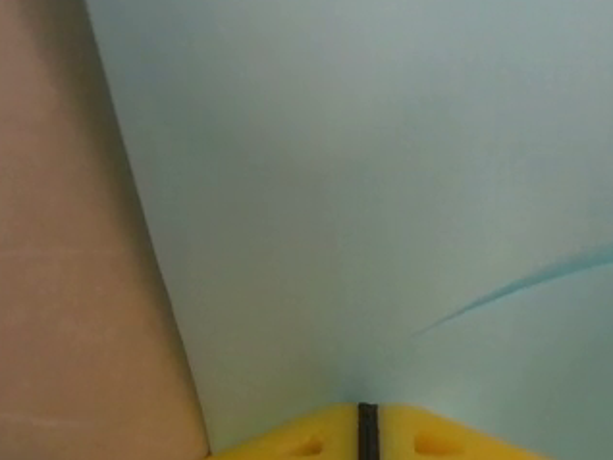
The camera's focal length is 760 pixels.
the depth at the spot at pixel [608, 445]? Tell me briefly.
Looks like 10.2 cm.
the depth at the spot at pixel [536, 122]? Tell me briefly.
Looks like 8.8 cm.
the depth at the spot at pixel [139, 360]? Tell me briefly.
Looks like 6.8 cm.
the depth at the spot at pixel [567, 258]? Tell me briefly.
Looks like 9.5 cm.
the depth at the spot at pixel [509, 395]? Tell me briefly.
Looks like 9.4 cm.
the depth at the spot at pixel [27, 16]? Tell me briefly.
Looks like 4.9 cm.
